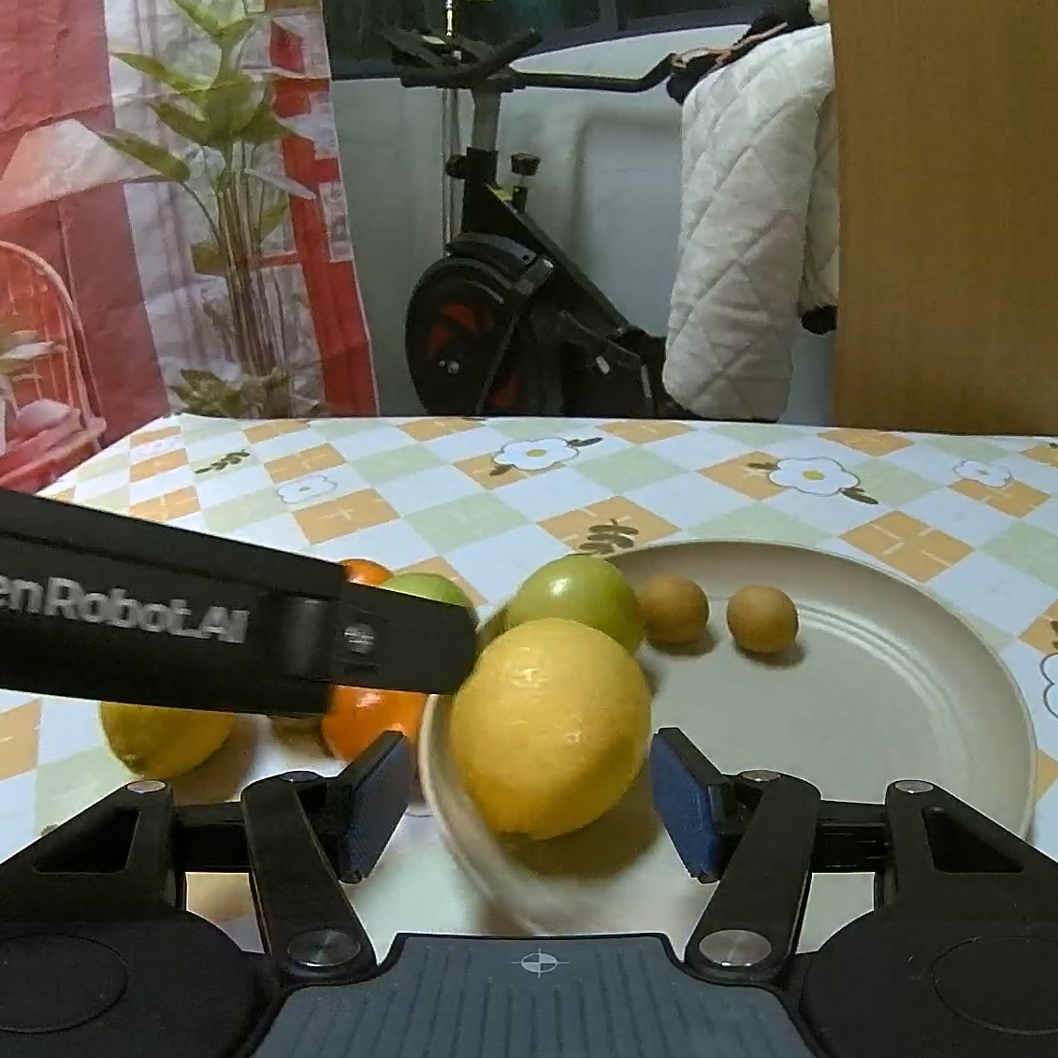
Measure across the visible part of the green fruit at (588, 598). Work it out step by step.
Physical size ≈ 4.1 cm
Edges: (522, 585), (639, 609)
Apparent size = √((639 - 522)² + (609 - 585)²) = 119 px
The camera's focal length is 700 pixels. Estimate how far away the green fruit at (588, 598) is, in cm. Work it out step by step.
Distance = focal length · physical size / apparent size = 700 · 4.1 / 119 = 24.1 cm
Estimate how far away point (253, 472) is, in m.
0.484
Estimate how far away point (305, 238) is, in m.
1.029
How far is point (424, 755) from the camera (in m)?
0.201
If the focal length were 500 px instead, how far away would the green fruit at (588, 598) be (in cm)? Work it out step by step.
Distance = focal length · physical size / apparent size = 500 · 4.1 / 119 = 17.2 cm
